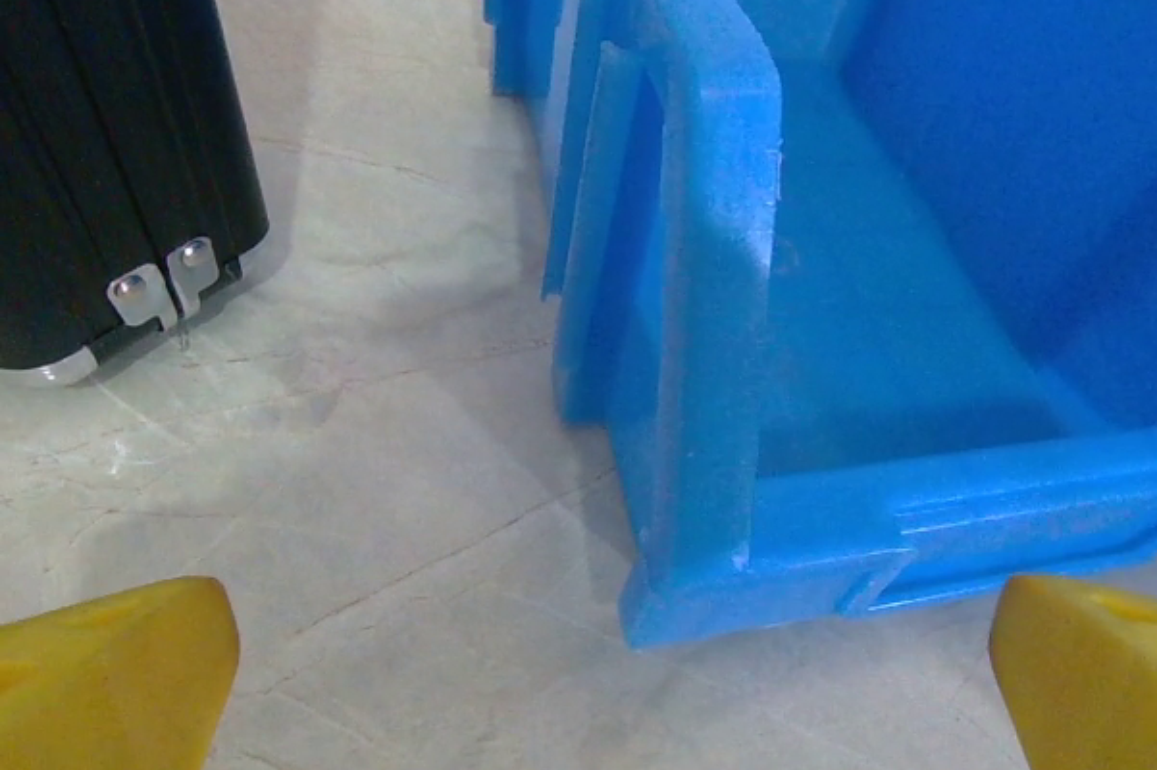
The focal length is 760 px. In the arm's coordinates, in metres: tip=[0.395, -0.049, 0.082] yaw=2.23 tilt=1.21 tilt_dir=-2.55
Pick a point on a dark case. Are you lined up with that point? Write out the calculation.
Dark case: pixel (116, 122)
Where the gripper would land if lowered vertically: (554, 754)
Gap right in the image ~ -0.089 m
Gap up in the image ~ 0.081 m
Image right, in the arm's axes = (cos(yaw), sin(yaw)) = (cos(2.23), sin(2.23)) = (-0.612, 0.790)
Image up, in the arm's axes = (-sin(yaw), cos(yaw)) = (-0.790, -0.612)
Move = gap right * image right + gap up * image up = -0.089 * (-0.612, 0.790) + 0.081 * (-0.790, -0.612) = (-0.010, -0.120) m
Goal = tip + move = (0.395, -0.049) + (-0.010, -0.120) = (0.385, -0.169) m
Length of the move = sqrt((-0.010)**2 + (-0.120)**2) = 0.120 m
Lined up (within 0.02 m)? 0.120 >= 0.02, so no
